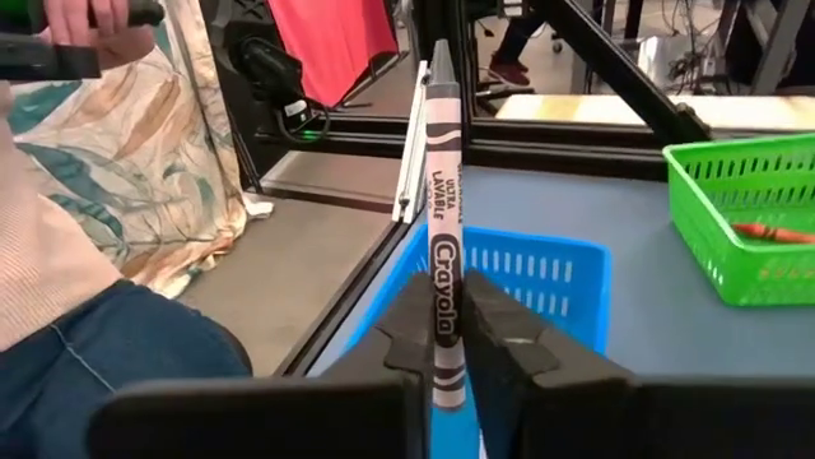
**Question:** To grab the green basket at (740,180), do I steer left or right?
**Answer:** right

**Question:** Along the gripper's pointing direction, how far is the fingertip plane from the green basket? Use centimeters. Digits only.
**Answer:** 19.2

